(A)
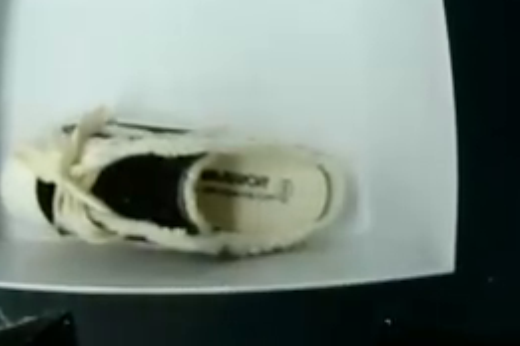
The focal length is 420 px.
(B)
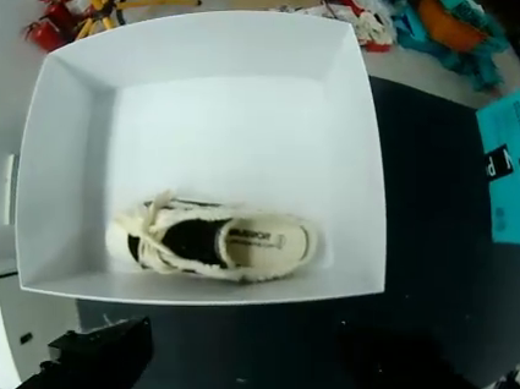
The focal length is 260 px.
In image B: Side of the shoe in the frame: left.
